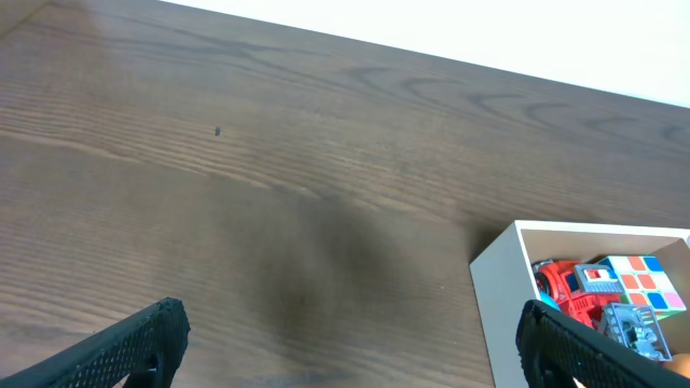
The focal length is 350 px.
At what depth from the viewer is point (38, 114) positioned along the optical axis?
0.437m

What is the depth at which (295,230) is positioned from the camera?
39.2 cm

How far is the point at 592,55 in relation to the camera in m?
0.579

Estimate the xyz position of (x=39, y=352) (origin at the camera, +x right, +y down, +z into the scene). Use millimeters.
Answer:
(-262, 135, 295)

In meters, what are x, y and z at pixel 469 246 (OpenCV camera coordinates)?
(0.142, 0.060, 0.409)

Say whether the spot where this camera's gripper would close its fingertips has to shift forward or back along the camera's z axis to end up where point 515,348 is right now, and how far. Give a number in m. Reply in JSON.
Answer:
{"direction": "forward", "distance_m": 0.197}

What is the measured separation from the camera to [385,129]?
49.9 cm

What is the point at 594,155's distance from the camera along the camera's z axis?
0.526m

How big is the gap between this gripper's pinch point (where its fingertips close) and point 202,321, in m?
0.280

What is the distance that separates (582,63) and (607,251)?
390 mm

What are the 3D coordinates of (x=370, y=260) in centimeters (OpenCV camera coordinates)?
(2.5, 7.2, 38.3)

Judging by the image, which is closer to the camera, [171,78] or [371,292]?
[371,292]

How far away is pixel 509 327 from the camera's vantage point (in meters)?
0.304

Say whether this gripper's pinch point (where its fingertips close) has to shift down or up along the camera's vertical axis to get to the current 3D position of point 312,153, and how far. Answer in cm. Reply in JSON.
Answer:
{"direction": "up", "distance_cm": 8.7}

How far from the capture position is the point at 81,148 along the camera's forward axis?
41.7 cm

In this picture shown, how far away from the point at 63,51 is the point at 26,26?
8.5 centimetres

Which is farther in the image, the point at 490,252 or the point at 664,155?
the point at 664,155

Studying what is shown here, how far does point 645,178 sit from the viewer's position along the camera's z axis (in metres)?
0.513

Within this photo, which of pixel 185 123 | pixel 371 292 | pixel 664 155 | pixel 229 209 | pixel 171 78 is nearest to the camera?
pixel 371 292

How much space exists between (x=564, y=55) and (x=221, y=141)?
570 millimetres

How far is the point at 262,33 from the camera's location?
594 millimetres

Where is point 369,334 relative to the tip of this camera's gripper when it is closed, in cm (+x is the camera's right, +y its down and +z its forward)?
(2.2, 10.2, 24.3)

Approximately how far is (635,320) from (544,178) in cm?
23.5

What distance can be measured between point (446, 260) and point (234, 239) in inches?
9.27

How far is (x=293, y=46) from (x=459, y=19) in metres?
0.275

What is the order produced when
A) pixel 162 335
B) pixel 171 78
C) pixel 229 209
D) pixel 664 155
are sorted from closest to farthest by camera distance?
pixel 162 335
pixel 229 209
pixel 171 78
pixel 664 155

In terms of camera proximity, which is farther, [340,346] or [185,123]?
[185,123]
